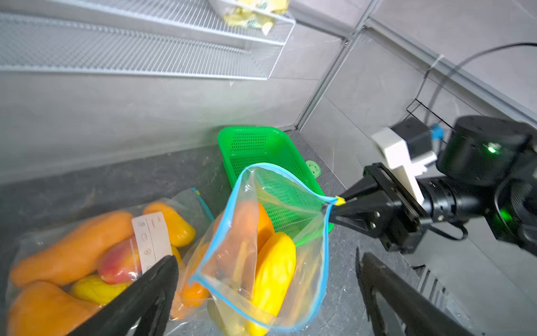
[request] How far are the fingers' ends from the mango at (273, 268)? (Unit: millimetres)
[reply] Something like 169mm.
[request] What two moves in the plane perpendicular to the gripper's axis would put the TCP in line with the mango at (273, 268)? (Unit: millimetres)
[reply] You'd move 7mm to the right and 139mm down.
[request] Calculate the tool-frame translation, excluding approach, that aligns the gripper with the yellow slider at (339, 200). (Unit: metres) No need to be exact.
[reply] You'd move 0.09m to the right and 0.07m down.
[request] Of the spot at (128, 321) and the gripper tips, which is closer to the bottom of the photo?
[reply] The spot at (128, 321) is nearer the bottom of the photo than the gripper tips.
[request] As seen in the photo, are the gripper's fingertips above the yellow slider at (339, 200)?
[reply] No.
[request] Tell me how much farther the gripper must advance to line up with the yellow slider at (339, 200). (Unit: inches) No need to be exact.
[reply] That'd be 5in.
